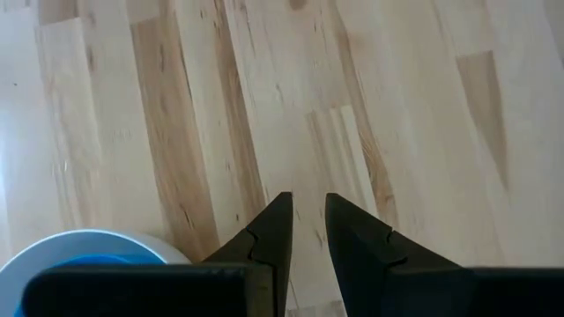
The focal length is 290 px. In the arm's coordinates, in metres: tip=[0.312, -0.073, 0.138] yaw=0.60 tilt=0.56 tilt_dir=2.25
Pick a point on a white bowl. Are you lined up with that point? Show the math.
White bowl: pixel (75, 243)
Where the gripper would land: (305, 218)
Gap right in the image ≈ -0.156 m
Gap up in the image ≈ -0.017 m
Image right, in the arm's axes = (cos(yaw), sin(yaw)) = (cos(0.60), sin(0.60)) = (0.825, 0.565)
Image up, in the arm's axes = (-sin(yaw), cos(yaw)) = (-0.565, 0.825)
Move = gap right × image right + gap up × image up = -0.156 × (0.825, 0.565) + (-0.017) × (-0.565, 0.825) = (-0.119, -0.102) m
New position = tip + move = (0.312, -0.073) + (-0.119, -0.102) = (0.193, -0.175) m
Length of the move = √((-0.119)² + (-0.102)²) = 0.157 m
Lined up (within 0.02 m)? 0.157 ≥ 0.02, so no
